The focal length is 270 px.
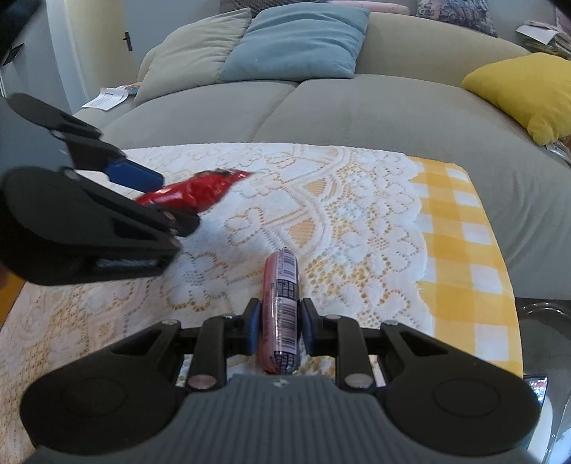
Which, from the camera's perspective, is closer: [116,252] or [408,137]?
[116,252]

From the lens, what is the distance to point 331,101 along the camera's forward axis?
46.5cm

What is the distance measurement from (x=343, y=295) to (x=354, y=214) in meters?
0.09

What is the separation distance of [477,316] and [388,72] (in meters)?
0.87

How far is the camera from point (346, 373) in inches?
2.40

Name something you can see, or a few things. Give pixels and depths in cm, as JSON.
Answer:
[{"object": "sofa", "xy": [321, 107], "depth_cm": 44.9}, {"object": "pink sausage stick", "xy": [282, 307], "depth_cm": 12.5}]

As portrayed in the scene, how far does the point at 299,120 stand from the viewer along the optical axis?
0.43 meters

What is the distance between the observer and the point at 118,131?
23.42 inches

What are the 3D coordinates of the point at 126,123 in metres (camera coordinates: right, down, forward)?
(-0.453, -0.347, 0.631)

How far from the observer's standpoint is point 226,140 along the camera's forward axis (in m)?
0.43

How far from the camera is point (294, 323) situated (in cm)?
12.0

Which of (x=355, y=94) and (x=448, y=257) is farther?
(x=355, y=94)

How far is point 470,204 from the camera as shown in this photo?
0.22 metres

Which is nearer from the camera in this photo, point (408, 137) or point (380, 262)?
point (380, 262)

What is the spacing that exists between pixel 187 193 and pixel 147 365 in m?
0.12

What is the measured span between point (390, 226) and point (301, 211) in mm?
78

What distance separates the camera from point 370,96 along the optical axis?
46.5 cm

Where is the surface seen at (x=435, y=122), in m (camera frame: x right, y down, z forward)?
(0.261, -0.204, 0.368)
